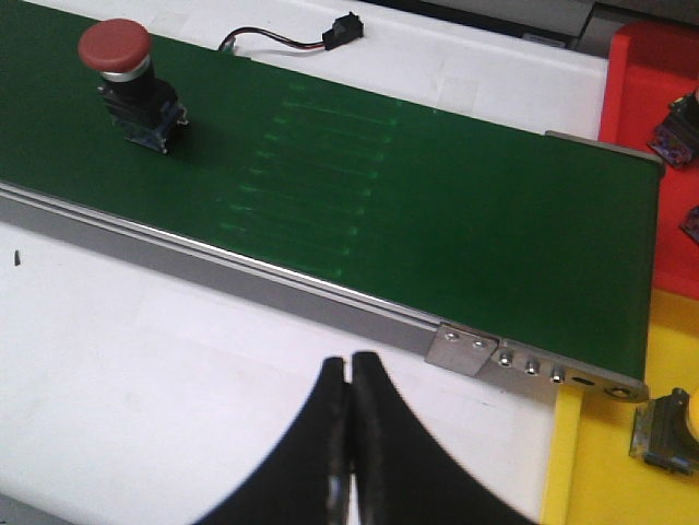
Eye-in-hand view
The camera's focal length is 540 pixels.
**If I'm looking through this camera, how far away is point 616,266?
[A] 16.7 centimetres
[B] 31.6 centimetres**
B

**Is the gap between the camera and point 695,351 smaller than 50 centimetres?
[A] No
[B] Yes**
B

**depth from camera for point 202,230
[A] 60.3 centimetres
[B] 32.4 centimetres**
B

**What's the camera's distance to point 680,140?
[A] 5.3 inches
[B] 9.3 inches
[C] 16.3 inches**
C

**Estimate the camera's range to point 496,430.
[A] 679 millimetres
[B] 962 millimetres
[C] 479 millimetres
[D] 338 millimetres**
D

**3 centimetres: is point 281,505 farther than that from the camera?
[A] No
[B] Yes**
B

